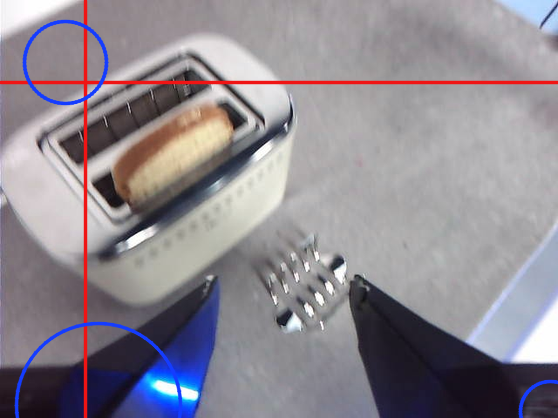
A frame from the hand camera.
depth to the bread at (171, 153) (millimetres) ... 308
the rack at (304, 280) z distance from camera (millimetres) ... 491
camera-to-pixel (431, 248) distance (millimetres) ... 519
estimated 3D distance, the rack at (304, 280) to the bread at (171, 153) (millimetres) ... 251
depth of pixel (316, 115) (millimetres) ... 598
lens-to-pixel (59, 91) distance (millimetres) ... 577
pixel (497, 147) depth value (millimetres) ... 592
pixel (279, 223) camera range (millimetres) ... 520
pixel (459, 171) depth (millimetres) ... 571
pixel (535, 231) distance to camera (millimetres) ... 539
